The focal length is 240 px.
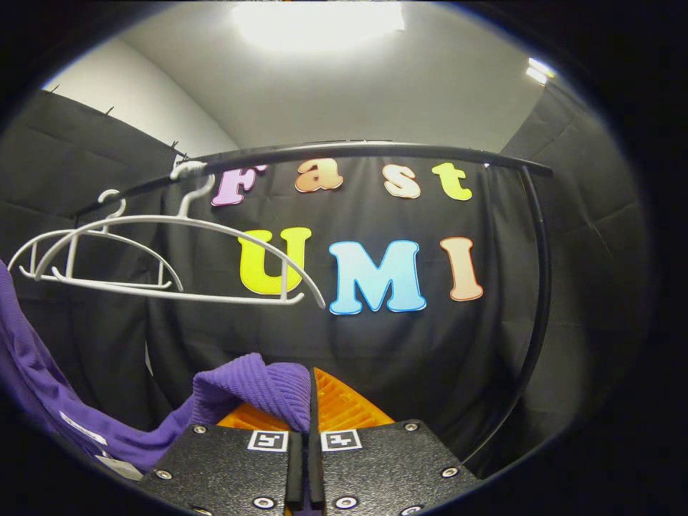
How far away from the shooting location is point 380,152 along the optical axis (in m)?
0.212

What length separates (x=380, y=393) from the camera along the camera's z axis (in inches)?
26.22

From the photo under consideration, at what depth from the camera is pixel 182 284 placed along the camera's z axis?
79.2cm

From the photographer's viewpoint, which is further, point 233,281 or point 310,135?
point 310,135

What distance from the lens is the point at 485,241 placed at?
0.880 metres

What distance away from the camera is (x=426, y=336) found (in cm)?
73.9

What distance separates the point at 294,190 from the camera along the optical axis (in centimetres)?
101.8

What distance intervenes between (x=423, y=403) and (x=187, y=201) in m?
0.993

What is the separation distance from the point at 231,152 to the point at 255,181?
36.6 cm

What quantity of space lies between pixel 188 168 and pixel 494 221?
110.3 cm

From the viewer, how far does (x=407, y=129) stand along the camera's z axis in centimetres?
225.1

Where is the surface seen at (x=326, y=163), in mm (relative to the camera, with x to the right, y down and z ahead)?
(-72, -549, 1080)

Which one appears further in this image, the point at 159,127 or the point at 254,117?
the point at 254,117

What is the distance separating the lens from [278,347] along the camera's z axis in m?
0.717

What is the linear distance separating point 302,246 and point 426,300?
53.1cm

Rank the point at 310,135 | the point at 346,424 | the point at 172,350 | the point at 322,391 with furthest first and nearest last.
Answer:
1. the point at 310,135
2. the point at 172,350
3. the point at 322,391
4. the point at 346,424

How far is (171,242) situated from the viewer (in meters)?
0.825

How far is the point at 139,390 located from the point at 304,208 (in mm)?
1229

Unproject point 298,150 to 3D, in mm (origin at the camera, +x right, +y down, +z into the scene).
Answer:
(-43, -128, 214)

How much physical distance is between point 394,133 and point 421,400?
2860mm

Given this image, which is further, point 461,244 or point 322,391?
point 461,244

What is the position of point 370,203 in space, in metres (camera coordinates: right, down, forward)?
(0.119, -0.265, 0.972)

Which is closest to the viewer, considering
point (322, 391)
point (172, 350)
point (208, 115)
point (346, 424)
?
point (346, 424)
